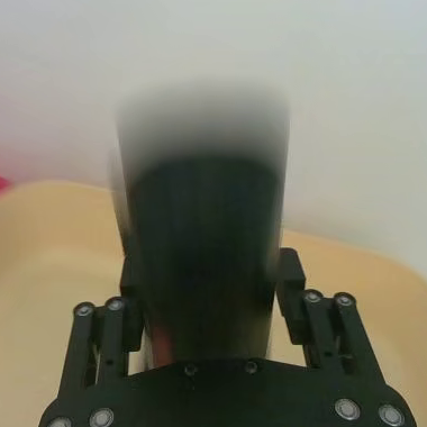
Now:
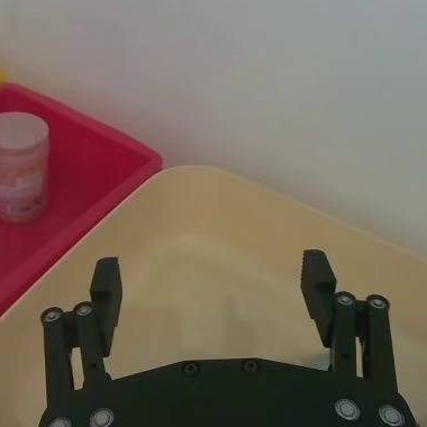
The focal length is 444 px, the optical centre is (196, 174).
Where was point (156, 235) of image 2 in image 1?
[17, 259]
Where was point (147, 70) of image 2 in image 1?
out of view
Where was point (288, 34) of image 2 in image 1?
[102, 51]
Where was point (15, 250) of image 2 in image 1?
out of view
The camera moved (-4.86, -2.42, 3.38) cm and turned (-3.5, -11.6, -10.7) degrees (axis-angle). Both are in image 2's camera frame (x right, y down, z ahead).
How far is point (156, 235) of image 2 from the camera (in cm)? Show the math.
In image 1: (17, 259)
Lens distortion: small
With the camera's turn undone = (17, 259) rotated by (3.5, 11.6, 10.7) degrees = (106, 203)
Disparity in x = 106 - 156 = -50 px
Pixels from centre = 106 - 196 = -90 px
Depth = (focal length * move right - pixels from centre * move ahead) / disparity = (444 * (-4.86) - (-90) * 3.38) / (-50) = (-2157.84 - (-304.2)) / (-50) = -1853.64 / (-50) = 37.1 cm
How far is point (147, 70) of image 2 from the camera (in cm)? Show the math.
In image 1: out of view, so can't triangulate
Estimated depth ≈ 39.8 cm
